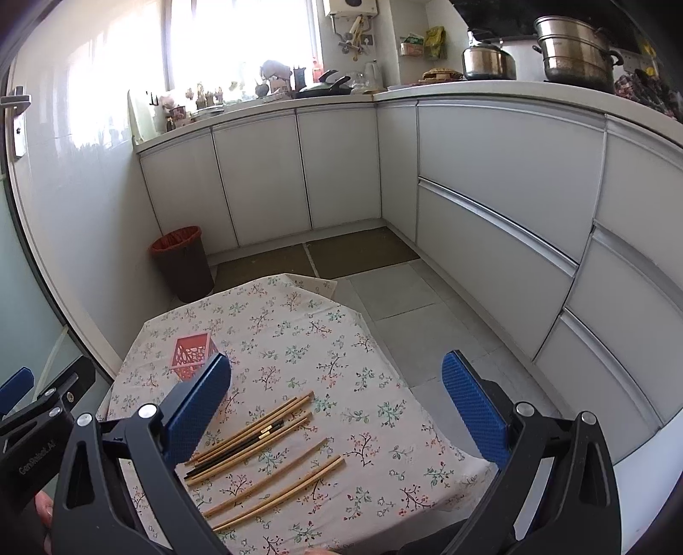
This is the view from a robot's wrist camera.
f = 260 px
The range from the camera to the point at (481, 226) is 27.6 in.
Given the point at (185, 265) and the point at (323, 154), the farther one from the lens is the point at (323, 154).
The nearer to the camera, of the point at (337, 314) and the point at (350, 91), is the point at (337, 314).
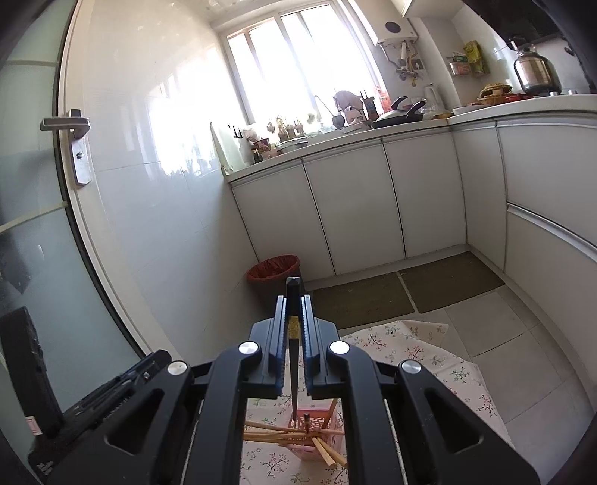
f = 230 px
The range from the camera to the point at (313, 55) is 52.8 in.
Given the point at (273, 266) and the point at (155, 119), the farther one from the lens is the point at (273, 266).
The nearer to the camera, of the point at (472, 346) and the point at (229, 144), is the point at (472, 346).
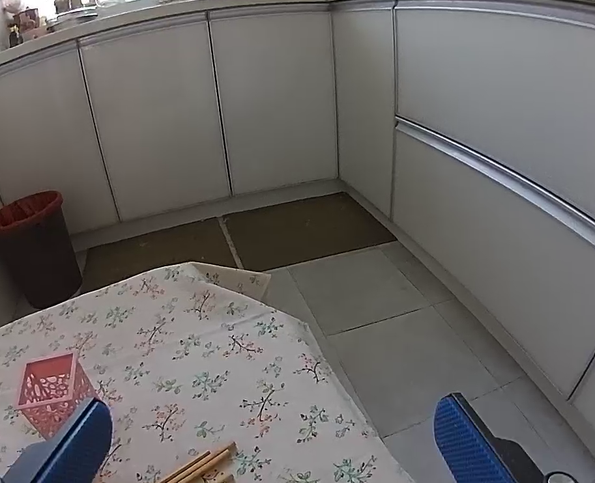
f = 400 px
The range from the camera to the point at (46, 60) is 37.8 in.
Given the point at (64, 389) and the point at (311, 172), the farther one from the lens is the point at (311, 172).
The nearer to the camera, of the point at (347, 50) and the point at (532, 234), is the point at (532, 234).
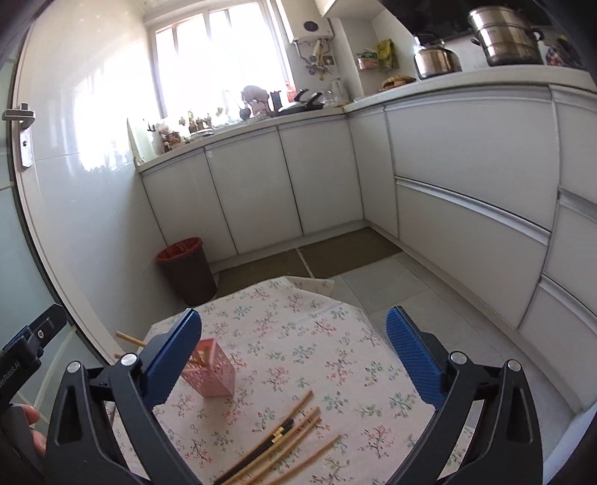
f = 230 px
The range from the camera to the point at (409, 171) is 31.5 in.
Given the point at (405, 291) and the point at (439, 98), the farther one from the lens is the point at (405, 291).
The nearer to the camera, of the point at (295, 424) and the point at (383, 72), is the point at (295, 424).
